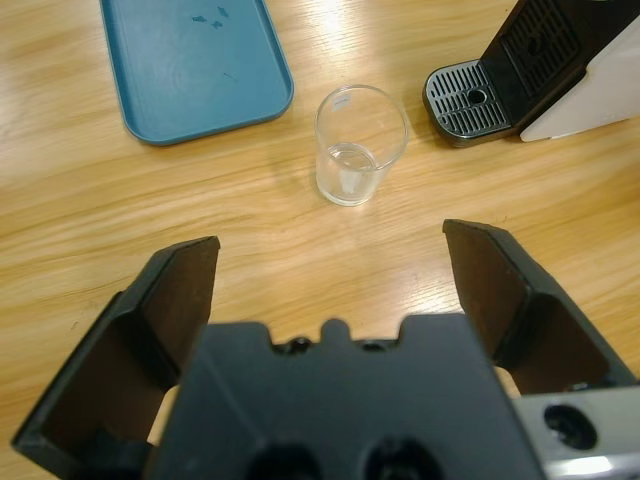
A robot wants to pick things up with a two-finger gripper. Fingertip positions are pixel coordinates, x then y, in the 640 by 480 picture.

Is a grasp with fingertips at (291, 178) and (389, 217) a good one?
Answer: No

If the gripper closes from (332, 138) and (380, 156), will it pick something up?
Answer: No

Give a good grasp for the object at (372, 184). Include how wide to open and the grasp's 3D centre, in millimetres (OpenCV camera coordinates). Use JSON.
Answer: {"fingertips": [[306, 129], [406, 163]], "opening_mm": 90, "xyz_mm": [26, -96, 252]}

